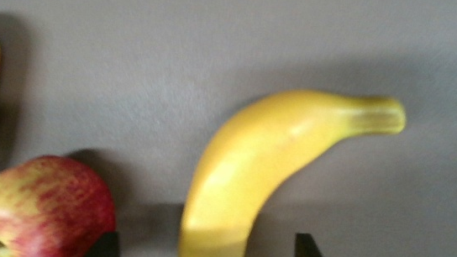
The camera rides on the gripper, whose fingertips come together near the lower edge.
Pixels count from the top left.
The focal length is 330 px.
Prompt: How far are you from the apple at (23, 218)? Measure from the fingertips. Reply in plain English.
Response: Distance from the claw tips to the apple at (23, 218) is estimated at 84 millimetres.

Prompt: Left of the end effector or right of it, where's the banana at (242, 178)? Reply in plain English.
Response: In this image, the banana at (242, 178) sits on the gripper's right.

